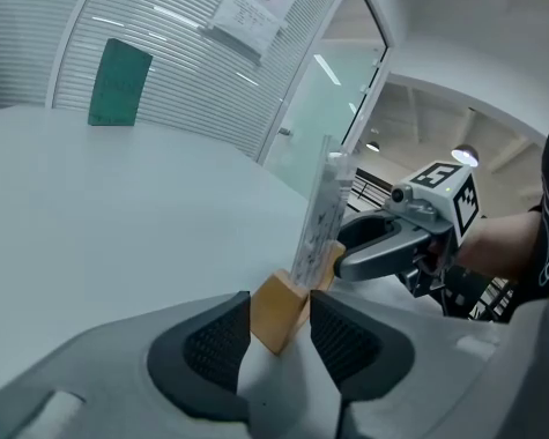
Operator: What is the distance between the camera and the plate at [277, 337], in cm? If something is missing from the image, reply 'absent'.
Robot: absent
